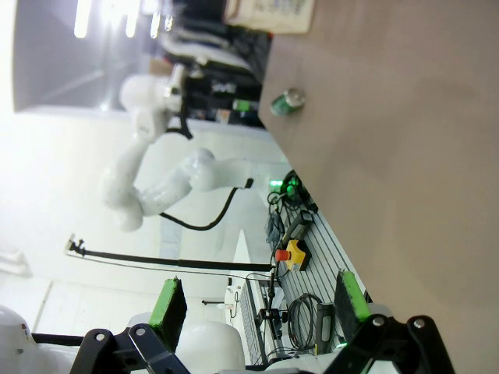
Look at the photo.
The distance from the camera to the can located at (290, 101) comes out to 687 mm.
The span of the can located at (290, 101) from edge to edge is 53 mm.
